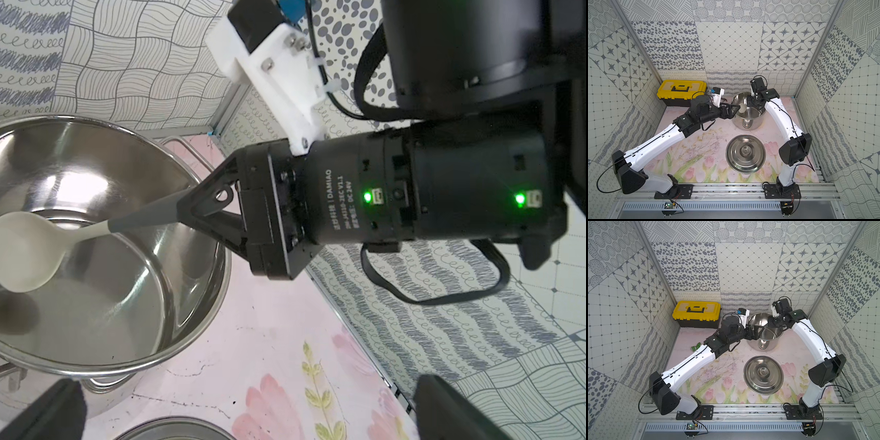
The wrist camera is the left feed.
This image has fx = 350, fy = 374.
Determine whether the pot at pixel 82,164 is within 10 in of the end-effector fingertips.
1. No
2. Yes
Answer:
1
